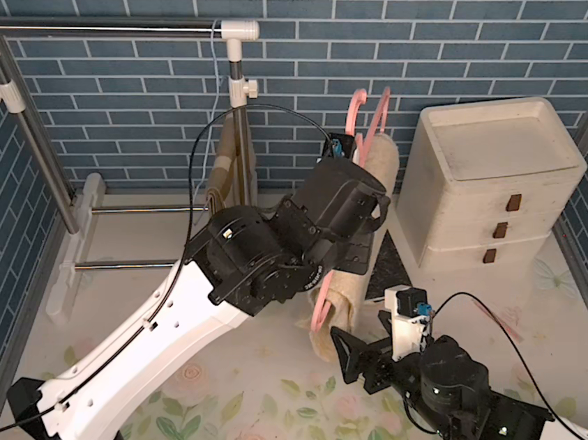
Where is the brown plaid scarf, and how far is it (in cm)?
(236, 162), 93.9 cm
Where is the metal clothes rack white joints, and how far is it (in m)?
(79, 218), 1.129 m
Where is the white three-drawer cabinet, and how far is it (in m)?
(485, 184), 0.909 m
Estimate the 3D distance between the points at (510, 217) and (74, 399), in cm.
83.7
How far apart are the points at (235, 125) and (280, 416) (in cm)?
51.0
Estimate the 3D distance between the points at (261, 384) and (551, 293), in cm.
62.6
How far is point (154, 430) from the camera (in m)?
0.871
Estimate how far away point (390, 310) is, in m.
0.652
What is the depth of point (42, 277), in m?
1.132
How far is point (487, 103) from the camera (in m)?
1.002
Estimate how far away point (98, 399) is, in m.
0.408
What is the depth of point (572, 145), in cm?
96.4
